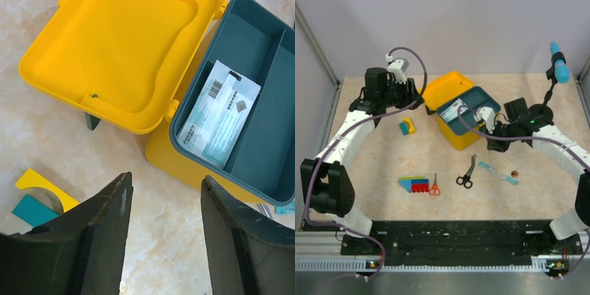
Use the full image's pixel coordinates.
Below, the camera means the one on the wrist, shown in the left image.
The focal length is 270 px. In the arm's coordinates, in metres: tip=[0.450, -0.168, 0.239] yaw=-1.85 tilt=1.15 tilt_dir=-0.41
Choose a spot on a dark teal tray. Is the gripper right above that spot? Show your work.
Dark teal tray: at (268, 91)
Spot straight below the gripper: (117, 202)
Error right in the picture ≈ 0.166 m
Error up in the picture ≈ 0.132 m
Picture right, in the arm's axes = (cos(yaw), sin(yaw)) = (cos(-1.85), sin(-1.85)) = (-0.276, -0.961)
Picture up, in the arm's axes = (-sin(yaw), cos(yaw)) = (0.961, -0.276)
Move = error right × picture right + error up × picture up = 0.166 × (-0.276, -0.961) + 0.132 × (0.961, -0.276) = (0.081, -0.196) m
Target = tip + move = (0.450, -0.168) + (0.081, -0.196) = (0.531, -0.364) m
Length of the move = √(0.081² + (-0.196)²) = 0.212 m
Lined up (within 0.02 m)? 0.212 ≥ 0.02, so no
